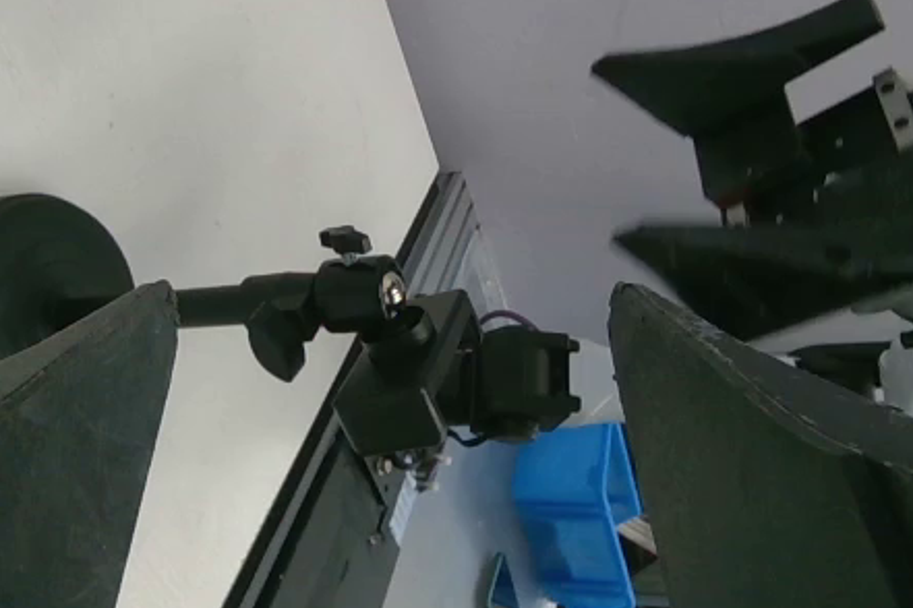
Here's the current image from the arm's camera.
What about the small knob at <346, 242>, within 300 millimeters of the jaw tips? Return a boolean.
True
